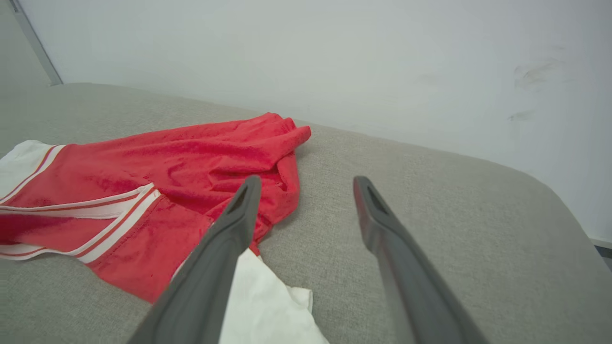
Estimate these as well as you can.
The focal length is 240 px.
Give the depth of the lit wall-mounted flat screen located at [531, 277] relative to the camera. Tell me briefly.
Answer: I can't see the lit wall-mounted flat screen here.
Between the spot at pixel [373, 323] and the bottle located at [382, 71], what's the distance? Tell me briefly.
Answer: I can't answer that: there isn't a bottle in the photo.
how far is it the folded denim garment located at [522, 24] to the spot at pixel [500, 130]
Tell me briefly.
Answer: No folded denim garment in view, so I can't say.
